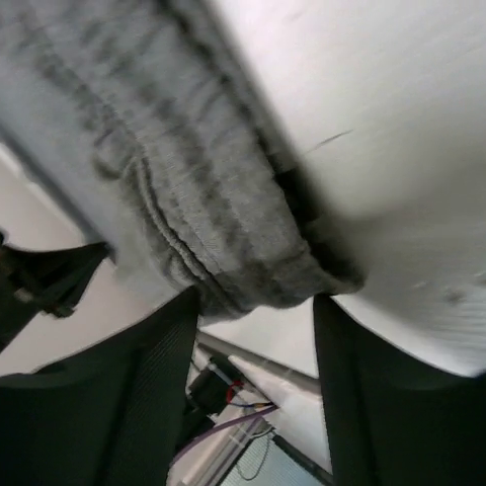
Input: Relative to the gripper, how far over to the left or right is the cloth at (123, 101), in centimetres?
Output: left by 3.8
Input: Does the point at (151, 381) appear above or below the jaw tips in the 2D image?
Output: below
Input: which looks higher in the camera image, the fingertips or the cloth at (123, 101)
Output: the cloth at (123, 101)
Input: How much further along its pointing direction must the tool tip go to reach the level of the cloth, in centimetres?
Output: 2.5
